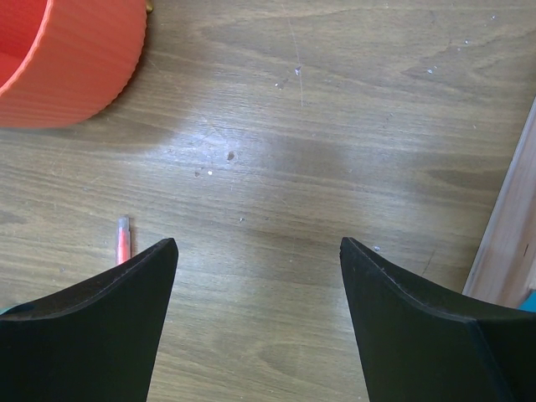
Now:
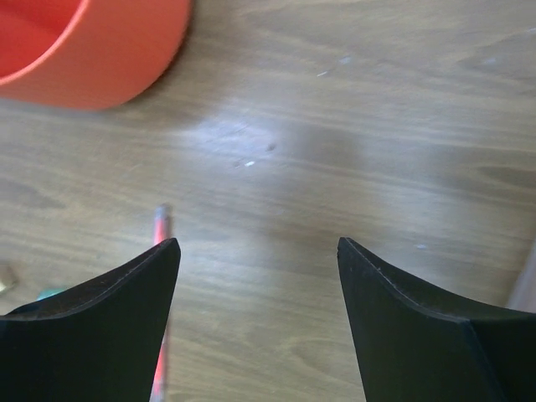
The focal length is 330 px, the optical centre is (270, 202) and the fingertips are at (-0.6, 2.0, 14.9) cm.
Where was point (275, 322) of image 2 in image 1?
[241, 328]
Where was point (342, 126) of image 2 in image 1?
[299, 134]
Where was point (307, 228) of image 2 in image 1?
[269, 234]
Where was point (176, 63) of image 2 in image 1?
[135, 76]
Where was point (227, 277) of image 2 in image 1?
[192, 285]
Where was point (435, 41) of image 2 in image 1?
[379, 52]
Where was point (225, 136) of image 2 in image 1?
[186, 147]
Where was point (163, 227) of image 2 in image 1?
[127, 238]
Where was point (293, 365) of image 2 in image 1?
[260, 370]
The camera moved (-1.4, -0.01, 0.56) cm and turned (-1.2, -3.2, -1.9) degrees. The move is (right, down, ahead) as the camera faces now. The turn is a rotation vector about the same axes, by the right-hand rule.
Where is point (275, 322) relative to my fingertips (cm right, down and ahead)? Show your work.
Match in image 1: (241, 328)
Lens distortion: small
With the camera's turn undone = (241, 328) rotated by (1.2, 3.2, 1.9) degrees = (256, 319)
Parallax in x = 256 - 275 = -19 px
Pixels from centre = 256 - 270 = -14 px
Depth = (focal length * move right - pixels from centre * move ahead) / parallax = (330 * (-1.4) - (-14) * 0.56) / (-19) = (-462 - (-7.84)) / (-19) = -454.16 / (-19) = 23.9 cm
Right of the camera = (x - centre x) * depth / focal length = (275 - 270) * 23.9 / 330 = 0.4 cm
Down from the camera = (y - centre y) * depth / focal length = (322 - 202) * 23.9 / 330 = 8.7 cm
From the fingertips = (right, down, depth) - fingertips = (0.4, 8.7, 23.9) - (-0.6, 2.0, 14.9) = (1.0, 6.7, 9.0) cm
Would the fingertips close on that exact spot? no
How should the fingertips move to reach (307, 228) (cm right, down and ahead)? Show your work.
Match in image 1: (269, 234)
Lens distortion: small
With the camera's turn undone = (269, 234) rotated by (1.2, 3.2, 1.9) degrees = (286, 227)
Parallax in x = 286 - 307 = -21 px
Pixels from centre = 286 - 270 = 16 px
Depth = (focal length * move right - pixels from centre * move ahead) / parallax = (330 * (-1.4) - 16 * 0.56) / (-21) = (-462 - 8.96) / (-21) = -470.96 / (-21) = 22.4 cm
Right of the camera = (x - centre x) * depth / focal length = (307 - 270) * 22.4 / 330 = 2.5 cm
Down from the camera = (y - centre y) * depth / focal length = (228 - 202) * 22.4 / 330 = 1.8 cm
From the fingertips = (right, down, depth) - fingertips = (2.5, 1.8, 22.4) - (-0.6, 2.0, 14.9) = (3.1, -0.2, 7.5) cm
Would the fingertips close on that exact spot? no
